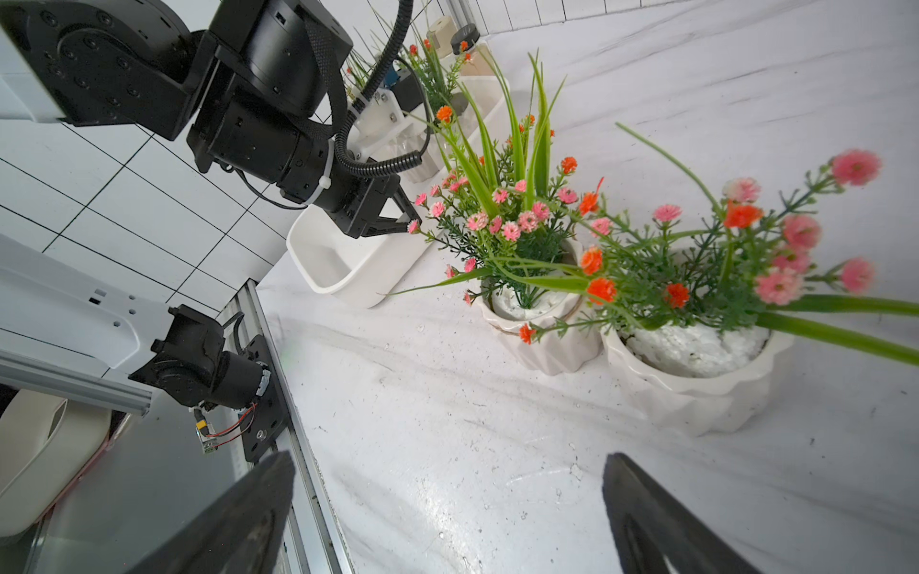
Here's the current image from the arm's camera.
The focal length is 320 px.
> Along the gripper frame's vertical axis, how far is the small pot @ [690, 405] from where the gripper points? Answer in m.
down: 0.037m
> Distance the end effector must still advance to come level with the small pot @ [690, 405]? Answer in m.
about 0.061m
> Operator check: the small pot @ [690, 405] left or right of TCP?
right
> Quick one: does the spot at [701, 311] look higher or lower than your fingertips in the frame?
higher
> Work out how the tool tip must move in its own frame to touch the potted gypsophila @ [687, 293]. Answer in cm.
right: 10.0cm, then up: 2.5cm, then forward: 5.7cm
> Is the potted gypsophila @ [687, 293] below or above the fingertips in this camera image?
above
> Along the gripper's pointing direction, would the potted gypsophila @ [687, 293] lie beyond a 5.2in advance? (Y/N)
N
